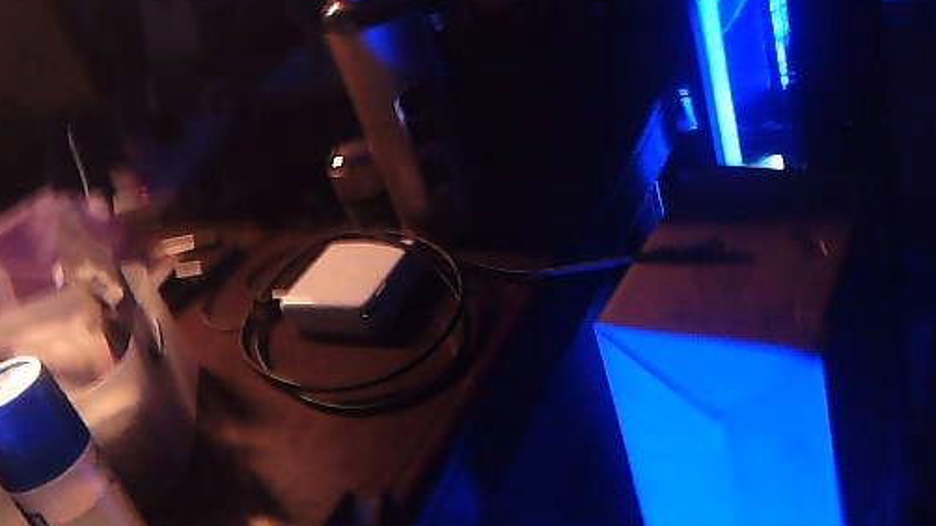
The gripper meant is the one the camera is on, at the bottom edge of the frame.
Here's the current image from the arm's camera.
How far are the fingers' ends from the glue at [69, 491]?
30.9 cm
